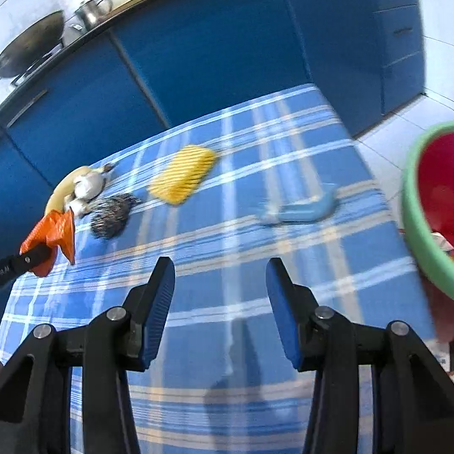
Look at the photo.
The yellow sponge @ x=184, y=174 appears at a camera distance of 0.299m.
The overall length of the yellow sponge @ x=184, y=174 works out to 0.081m.
